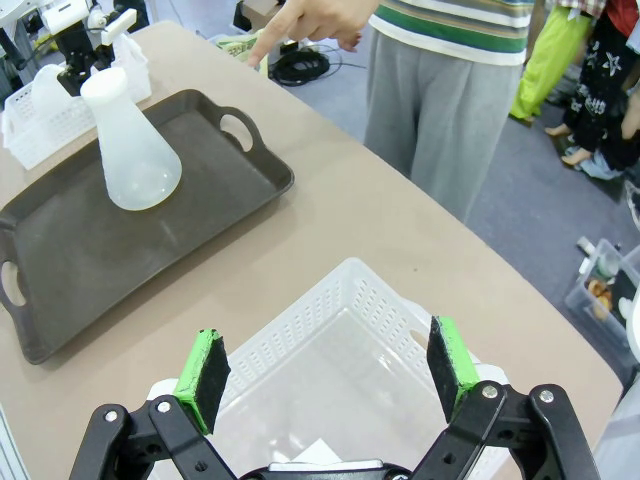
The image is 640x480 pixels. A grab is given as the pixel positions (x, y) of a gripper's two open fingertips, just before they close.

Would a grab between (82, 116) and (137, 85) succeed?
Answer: Yes

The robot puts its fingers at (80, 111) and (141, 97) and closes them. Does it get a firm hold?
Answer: Yes

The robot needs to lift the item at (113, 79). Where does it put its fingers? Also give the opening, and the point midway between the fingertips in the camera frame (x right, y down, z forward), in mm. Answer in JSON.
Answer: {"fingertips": [[79, 111], [142, 100]], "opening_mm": 83, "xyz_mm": [-224, -151, 318]}

